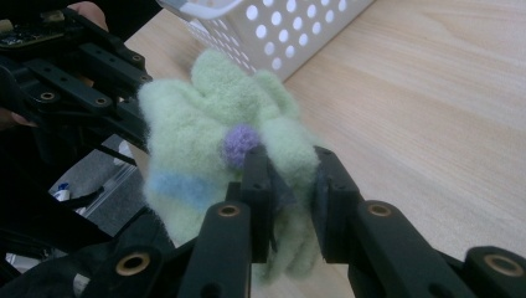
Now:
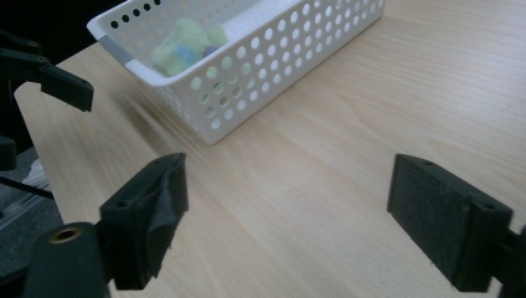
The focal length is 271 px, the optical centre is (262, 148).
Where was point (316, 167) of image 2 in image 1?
[399, 96]
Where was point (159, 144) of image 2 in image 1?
hidden
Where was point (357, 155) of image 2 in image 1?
[454, 76]
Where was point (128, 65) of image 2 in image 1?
[182, 7]
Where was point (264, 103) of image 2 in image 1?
[329, 37]
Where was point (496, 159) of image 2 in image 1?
out of view
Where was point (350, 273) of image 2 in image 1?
[454, 210]
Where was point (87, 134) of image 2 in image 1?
hidden
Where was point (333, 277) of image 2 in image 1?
[430, 215]
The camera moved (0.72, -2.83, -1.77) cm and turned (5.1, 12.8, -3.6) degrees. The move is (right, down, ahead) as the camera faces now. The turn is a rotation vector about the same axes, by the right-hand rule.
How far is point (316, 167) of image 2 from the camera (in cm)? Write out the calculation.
In image 1: (399, 96)
Lens distortion: small
With the camera's turn undone = (399, 96) rotated by (-5.1, -12.8, 3.6) degrees = (331, 130)
Parallax in y = 130 - 167 = -37 px
Pixels from centre = 130 - 148 = -18 px
Depth = (focal length * move down - pixels from centre * move ahead) / parallax = (271 * (-2.83) - (-18) * (-1.77)) / (-37) = (-766.93 - 31.86) / (-37) = -798.79 / (-37) = 21.6 cm
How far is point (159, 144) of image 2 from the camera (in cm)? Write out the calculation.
In image 1: hidden, so can't triangulate
Estimated depth: about 27.6 cm
